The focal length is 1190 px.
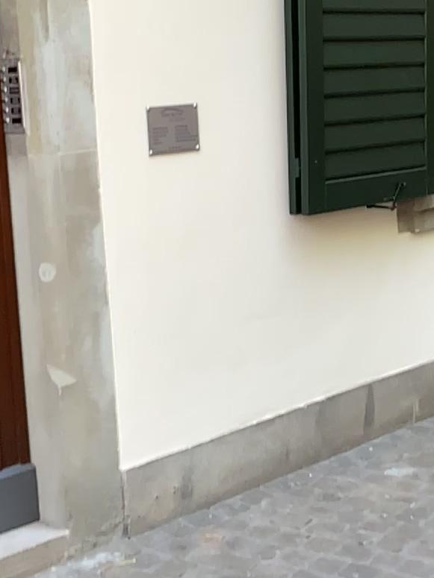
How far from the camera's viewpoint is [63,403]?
11.4 ft

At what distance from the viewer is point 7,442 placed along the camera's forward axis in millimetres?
3509

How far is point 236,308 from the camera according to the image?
153 inches

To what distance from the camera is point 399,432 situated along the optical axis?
4.47 metres

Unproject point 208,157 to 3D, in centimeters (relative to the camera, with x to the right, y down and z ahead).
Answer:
(-3, -41, 375)

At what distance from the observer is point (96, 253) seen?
3442mm

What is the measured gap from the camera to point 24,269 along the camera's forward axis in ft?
11.1

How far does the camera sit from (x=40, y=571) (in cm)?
338

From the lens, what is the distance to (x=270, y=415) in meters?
4.02

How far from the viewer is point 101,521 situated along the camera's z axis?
358cm

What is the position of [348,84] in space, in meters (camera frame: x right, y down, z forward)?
(0.45, -0.70, 4.03)

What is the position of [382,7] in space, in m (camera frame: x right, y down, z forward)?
(0.57, -0.98, 4.09)
